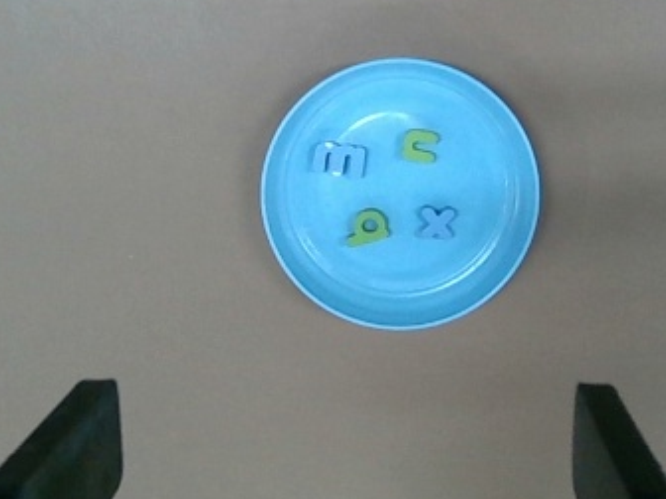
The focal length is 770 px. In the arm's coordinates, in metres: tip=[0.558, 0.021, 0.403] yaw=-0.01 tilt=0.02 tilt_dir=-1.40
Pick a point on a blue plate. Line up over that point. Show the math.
Blue plate: at (399, 179)
Spot straight below the gripper: (379, 160)
Gap right in the picture ≈ 0.014 m
Gap up in the picture ≈ -0.014 m
Picture right, in the arm's axes = (cos(yaw), sin(yaw)) = (cos(-0.01), sin(-0.01)) = (1.000, -0.010)
Picture up, in the arm's axes = (-sin(yaw), cos(yaw)) = (0.010, 1.000)
Move = gap right × picture right + gap up × picture up = 0.014 × (1.000, -0.010) + (-0.014) × (0.010, 1.000) = (0.014, -0.014) m
Target = tip + move = (0.558, 0.021) + (0.014, -0.014) = (0.572, 0.007) m
Length of the move = √(0.014² + (-0.014)²) = 0.01980 m
Lined up already (within 0.02 m)? 0.01980 < 0.02, so yes
